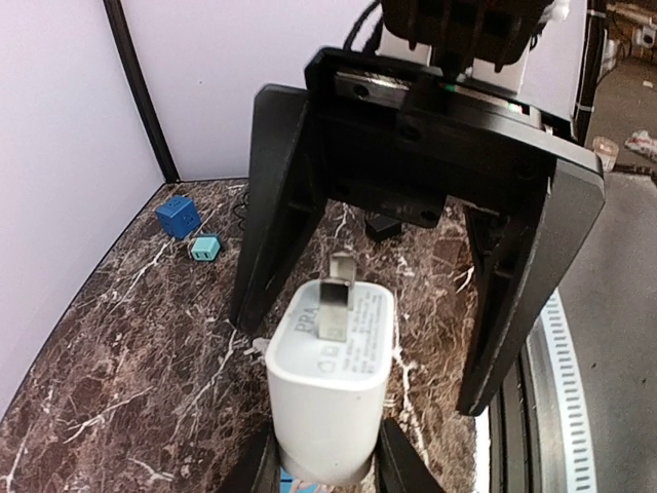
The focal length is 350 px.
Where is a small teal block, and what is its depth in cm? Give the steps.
Location: (205, 248)
Edges: (205, 234), (205, 262)
Apparent size = 262 - 234 = 28 px
Actual size ~ 4.9 cm
Depth = focal length * actual size / apparent size = 350 * 4.9 / 28 = 61.3 cm
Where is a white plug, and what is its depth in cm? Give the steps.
Location: (331, 380)
Edges: (264, 357), (387, 381)
Apparent size = sqrt((387 - 264)**2 + (381 - 357)**2) = 125 px
Actual size ~ 2.6 cm
Depth = focal length * actual size / apparent size = 350 * 2.6 / 125 = 7.3 cm
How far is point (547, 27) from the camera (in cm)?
48.8
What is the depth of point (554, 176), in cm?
8.5
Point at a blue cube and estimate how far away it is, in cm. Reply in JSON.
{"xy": [178, 216], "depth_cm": 62.5}
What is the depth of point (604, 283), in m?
0.42
